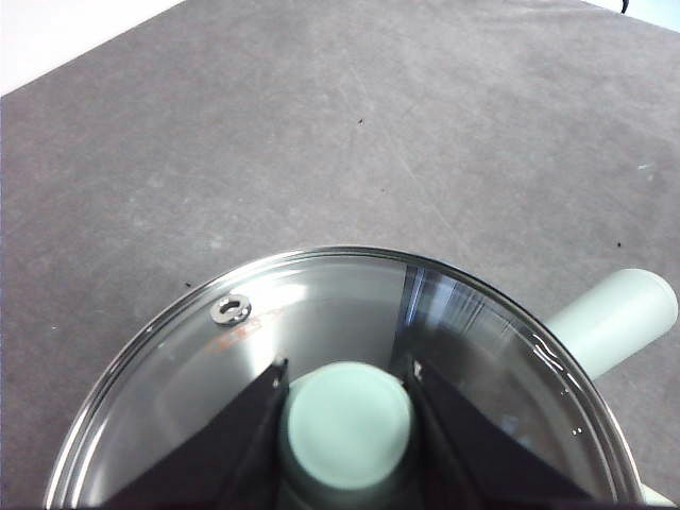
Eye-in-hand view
How far is the grey mat at 320,139 from me, looking through this camera? roughly 43.6 centimetres
How far is the mint knob at 345,426 from me, looking through this camera? roughly 9.9 centimetres
How far is pixel 507,100 from me, looking through this camera? roughly 48.1 centimetres
How far is pixel 78,37 from me, looking through this camera? roughly 48.8 centimetres
How far is pixel 459,155 from me, looking through this camera? roughly 43.1 centimetres
